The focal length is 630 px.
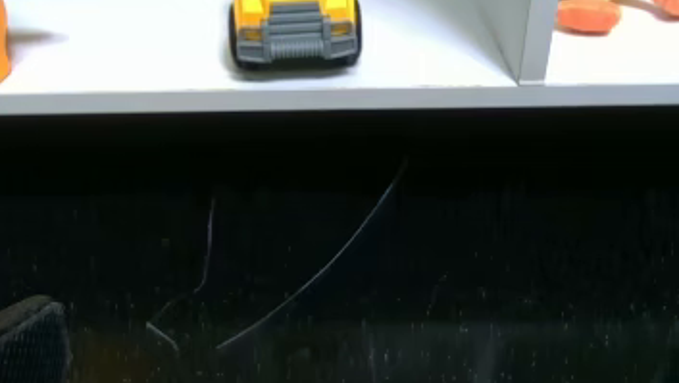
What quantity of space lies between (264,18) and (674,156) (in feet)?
0.945

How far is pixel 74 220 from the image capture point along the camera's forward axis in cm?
37.0

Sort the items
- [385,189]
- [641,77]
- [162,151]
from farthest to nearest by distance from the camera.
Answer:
[162,151] > [385,189] > [641,77]

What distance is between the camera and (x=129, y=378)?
0.917 feet

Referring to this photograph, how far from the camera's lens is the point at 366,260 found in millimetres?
337

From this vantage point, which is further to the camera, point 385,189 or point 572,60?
point 385,189

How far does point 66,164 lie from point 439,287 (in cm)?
26.1

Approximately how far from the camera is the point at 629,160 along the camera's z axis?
0.403m

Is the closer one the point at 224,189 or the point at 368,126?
the point at 224,189

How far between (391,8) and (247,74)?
112mm

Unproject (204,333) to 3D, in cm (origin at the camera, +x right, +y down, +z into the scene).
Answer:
(-6.4, 6.7, 29.8)

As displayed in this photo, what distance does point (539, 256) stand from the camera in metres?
0.336

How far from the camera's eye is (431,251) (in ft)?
1.120

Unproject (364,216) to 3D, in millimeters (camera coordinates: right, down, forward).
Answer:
(15, 14, 368)

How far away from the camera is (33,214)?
0.374m

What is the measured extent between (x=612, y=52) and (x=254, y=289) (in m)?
0.216

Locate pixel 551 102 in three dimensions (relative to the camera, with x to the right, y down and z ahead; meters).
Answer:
(0.099, -0.042, 0.291)

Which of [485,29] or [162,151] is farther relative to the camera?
[162,151]

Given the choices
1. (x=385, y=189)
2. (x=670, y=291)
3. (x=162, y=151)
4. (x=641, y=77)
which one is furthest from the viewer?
(x=162, y=151)

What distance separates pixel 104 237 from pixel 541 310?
24.0 centimetres

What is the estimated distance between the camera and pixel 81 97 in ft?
0.976

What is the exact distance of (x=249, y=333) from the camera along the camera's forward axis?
29.9 centimetres

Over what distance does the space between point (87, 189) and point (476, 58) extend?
25.1 cm
